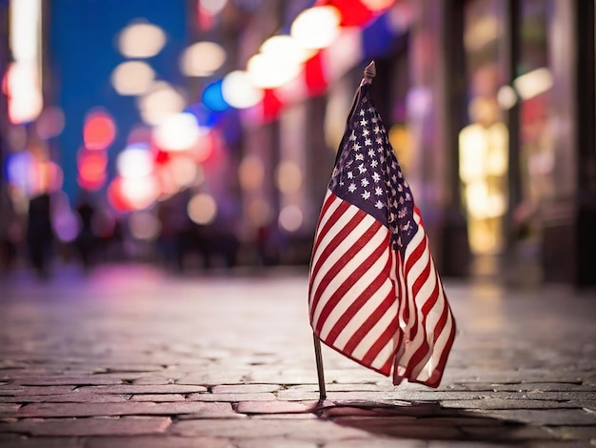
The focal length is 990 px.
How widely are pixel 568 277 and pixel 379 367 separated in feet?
29.9

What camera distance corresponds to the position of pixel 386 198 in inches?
164

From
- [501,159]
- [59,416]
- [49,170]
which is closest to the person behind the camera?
[59,416]

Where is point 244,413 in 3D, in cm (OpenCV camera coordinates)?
(-21, 74, 385)

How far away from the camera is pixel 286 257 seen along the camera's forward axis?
26547 millimetres

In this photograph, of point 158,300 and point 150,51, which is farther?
point 150,51

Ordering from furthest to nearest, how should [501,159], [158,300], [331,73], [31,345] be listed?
[331,73]
[501,159]
[158,300]
[31,345]

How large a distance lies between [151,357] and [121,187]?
225 feet

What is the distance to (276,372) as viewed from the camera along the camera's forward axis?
206 inches

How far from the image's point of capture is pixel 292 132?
2741 centimetres

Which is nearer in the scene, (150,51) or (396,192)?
(396,192)

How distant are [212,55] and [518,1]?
31.2 meters

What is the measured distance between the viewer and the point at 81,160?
72.5 m

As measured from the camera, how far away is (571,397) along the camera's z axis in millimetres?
4266

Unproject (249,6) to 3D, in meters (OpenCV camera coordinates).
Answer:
(-1.73, -7.83, 35.50)

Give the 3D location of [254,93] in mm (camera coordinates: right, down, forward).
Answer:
(-1284, -3853, 29234)

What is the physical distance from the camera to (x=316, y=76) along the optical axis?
2377 cm

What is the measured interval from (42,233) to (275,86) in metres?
8.78

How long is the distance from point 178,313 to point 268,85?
55.1ft

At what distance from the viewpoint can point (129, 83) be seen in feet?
226

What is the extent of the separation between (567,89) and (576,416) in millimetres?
9366

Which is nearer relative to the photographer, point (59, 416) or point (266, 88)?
point (59, 416)

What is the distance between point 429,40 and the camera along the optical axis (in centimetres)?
1689
